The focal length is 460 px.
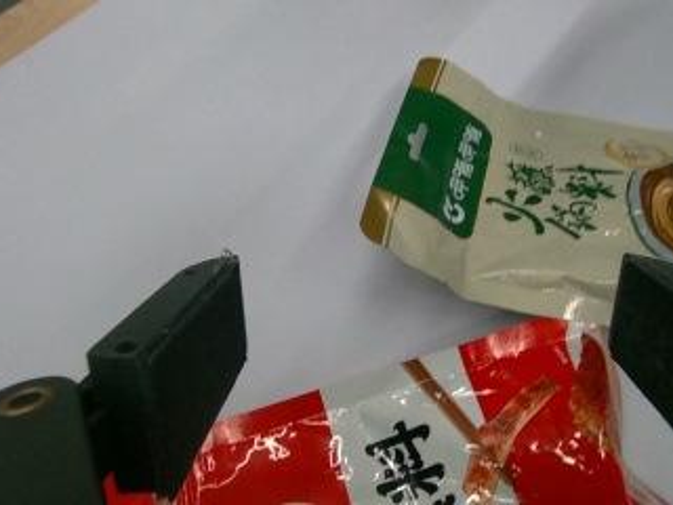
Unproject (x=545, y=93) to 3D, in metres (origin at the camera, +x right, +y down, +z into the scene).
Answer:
(0.117, -0.089, 0.244)

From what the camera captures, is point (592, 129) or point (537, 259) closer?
point (537, 259)

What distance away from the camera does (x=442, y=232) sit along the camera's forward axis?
185 mm

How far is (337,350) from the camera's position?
0.655 ft

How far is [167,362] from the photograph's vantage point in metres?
0.07

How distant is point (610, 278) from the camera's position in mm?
170

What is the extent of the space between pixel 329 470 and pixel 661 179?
0.19 meters

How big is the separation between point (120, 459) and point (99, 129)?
25.4cm

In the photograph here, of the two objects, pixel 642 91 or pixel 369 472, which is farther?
pixel 642 91

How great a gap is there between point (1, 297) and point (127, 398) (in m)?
0.21

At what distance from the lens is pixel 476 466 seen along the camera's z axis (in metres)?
0.16

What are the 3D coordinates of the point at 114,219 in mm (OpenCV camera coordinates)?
(-114, -17, 247)

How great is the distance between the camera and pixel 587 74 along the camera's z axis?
24.7cm

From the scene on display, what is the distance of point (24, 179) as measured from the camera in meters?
0.27

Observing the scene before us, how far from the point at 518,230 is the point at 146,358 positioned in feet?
0.55

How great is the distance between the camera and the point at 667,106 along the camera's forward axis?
22.9 cm

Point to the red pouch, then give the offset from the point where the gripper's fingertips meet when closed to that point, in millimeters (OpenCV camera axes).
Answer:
[406,442], offset (6, 64, 57)

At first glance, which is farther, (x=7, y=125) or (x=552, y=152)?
(x=7, y=125)
